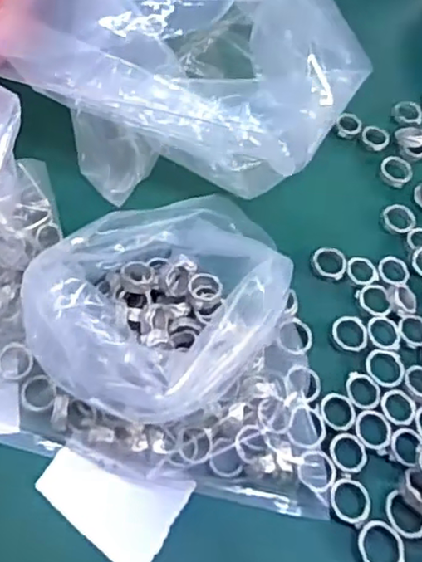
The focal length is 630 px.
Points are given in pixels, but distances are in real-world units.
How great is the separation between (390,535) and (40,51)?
13.77 inches

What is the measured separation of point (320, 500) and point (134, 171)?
236 mm

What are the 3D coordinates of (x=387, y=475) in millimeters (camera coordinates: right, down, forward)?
(96, 103, 398)

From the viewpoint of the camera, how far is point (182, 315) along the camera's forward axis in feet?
1.256

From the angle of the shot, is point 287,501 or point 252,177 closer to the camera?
point 287,501

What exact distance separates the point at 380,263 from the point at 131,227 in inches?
6.88

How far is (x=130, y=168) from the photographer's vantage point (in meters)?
0.453

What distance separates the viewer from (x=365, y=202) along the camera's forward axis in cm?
47.6

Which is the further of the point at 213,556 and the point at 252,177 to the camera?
the point at 252,177

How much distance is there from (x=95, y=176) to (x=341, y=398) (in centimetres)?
21.8

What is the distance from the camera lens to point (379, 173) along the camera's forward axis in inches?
19.14

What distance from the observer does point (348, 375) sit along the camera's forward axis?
418mm

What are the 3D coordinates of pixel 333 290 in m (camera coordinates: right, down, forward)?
(0.081, 0.002, 0.444)

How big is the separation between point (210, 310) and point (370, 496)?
0.430ft

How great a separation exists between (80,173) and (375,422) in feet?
0.818

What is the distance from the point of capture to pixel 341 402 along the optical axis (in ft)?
1.336

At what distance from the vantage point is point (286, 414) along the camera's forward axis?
0.391m

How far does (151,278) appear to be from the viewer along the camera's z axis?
1.257ft

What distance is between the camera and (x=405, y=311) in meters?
0.435

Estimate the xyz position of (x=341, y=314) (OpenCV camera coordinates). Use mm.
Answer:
(83, 18, 437)

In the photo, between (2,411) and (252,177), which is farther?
(252,177)
